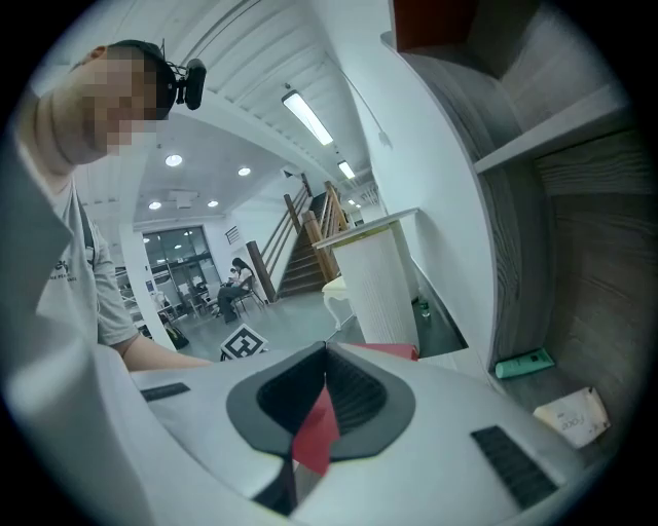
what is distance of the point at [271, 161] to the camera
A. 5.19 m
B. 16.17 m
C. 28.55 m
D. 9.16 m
A

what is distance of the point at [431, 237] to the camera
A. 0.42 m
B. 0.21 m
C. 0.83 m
C

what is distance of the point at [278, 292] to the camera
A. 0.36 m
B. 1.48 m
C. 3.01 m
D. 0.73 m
C

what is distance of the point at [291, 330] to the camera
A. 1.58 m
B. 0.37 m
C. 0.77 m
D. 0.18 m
A

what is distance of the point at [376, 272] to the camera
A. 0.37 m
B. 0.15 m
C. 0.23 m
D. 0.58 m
D

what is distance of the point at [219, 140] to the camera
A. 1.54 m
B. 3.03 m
B

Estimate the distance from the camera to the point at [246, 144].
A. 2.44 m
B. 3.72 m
B

